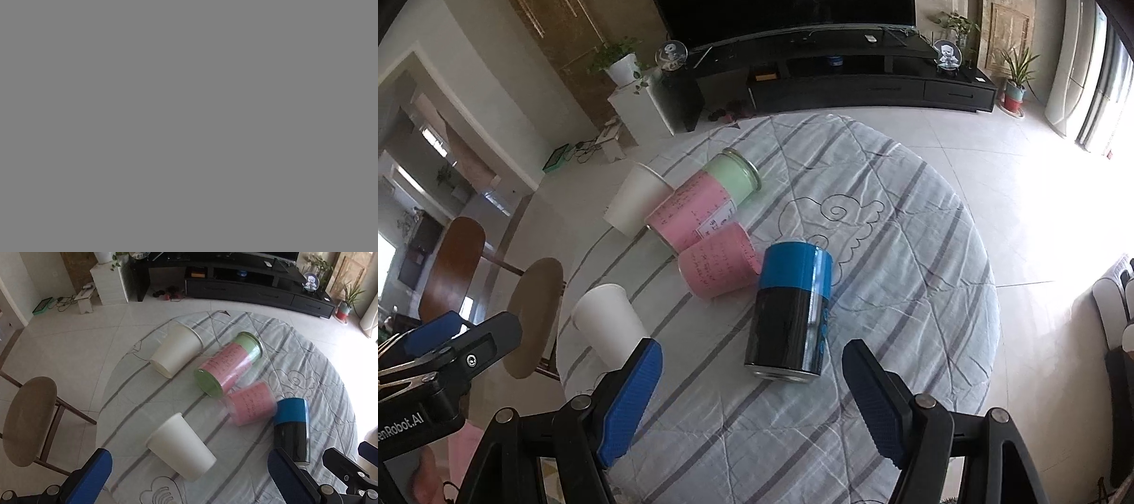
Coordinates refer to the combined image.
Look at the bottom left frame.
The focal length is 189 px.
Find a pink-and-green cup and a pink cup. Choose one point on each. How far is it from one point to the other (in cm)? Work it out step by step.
Pink-and-green cup: pixel (228, 365), depth ≈ 30.2 cm
Pink cup: pixel (251, 404), depth ≈ 28.0 cm
Difference in the image plane ≈ 6.9 cm
Depth difference = 30.2 - 28.0 = 2.2 cm
Distance = sqrt(difference in the image plane^2 + depth difference^2) = sqrt(6.9^2 + 2.2^2) = 7.2 cm
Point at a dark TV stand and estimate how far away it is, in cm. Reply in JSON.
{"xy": [239, 279], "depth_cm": 140.2}
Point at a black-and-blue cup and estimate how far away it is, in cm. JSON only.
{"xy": [292, 432], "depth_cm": 25.1}
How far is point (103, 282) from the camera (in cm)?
138.5
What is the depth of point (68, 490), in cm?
6.5
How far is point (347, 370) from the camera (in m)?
1.234
